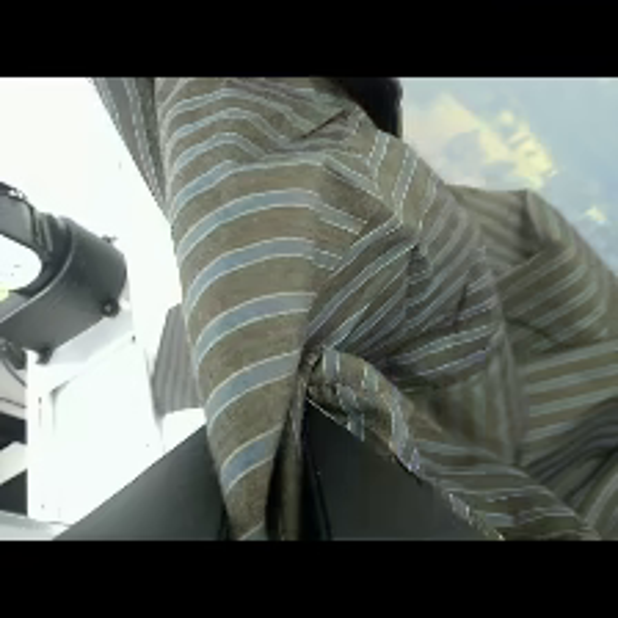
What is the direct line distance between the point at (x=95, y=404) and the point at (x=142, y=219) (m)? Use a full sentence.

Measured point to point, the point at (x=95, y=404) and the point at (x=142, y=219) are 0.223 metres apart.

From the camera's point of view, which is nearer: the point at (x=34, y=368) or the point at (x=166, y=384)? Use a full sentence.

Depth-wise, of the point at (x=34, y=368) and the point at (x=166, y=384), the nearer is the point at (x=166, y=384).

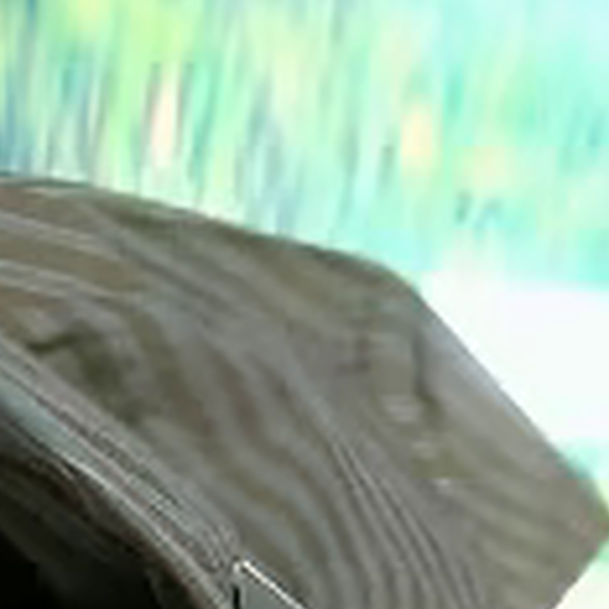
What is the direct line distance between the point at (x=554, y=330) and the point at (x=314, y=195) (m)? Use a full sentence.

Measured point to point, the point at (x=554, y=330) and the point at (x=314, y=195) are 0.136 metres apart.

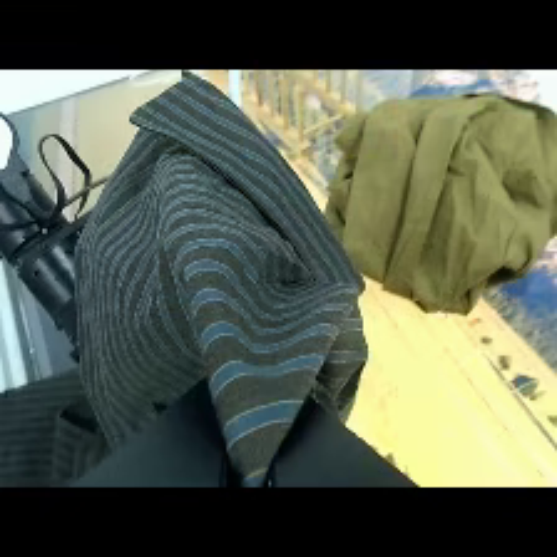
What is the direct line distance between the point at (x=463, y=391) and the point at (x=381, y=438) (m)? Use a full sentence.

Measured point to point, the point at (x=463, y=391) and the point at (x=381, y=438) are 0.099 metres apart.

